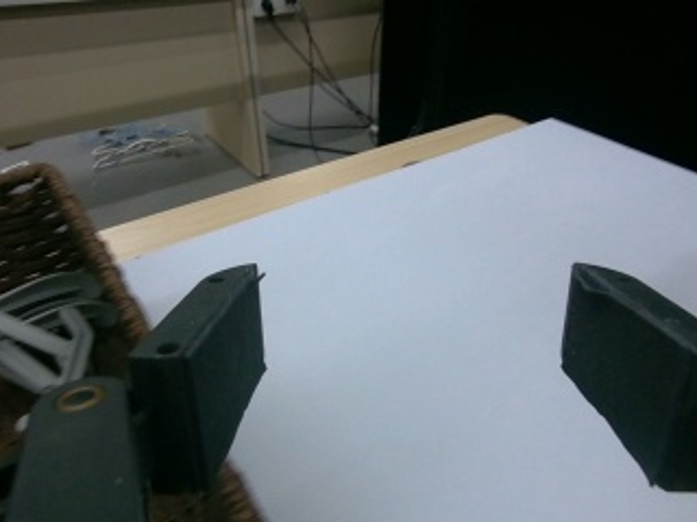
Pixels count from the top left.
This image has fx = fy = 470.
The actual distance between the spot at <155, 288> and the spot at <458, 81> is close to 1288 mm.
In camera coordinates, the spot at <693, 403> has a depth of 65 mm.
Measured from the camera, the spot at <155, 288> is 389 mm away.
